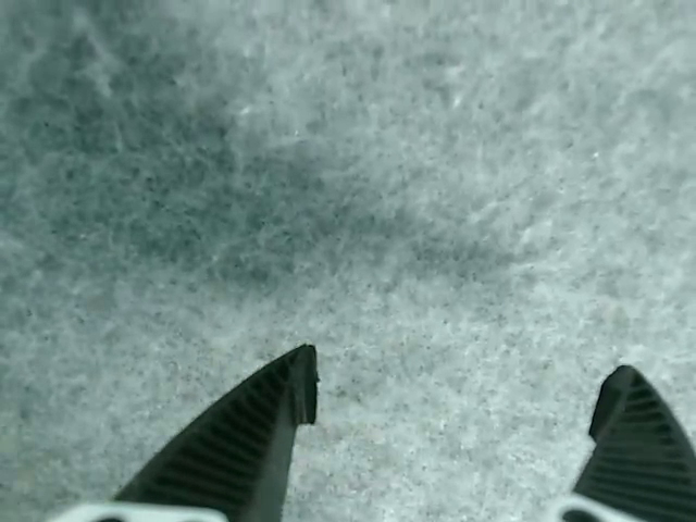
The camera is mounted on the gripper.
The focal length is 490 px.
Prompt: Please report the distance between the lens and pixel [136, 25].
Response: 12.9 cm

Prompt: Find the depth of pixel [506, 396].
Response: 15.2 cm

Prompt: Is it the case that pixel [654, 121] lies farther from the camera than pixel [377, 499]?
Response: nope

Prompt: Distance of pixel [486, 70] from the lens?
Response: 13.2 cm

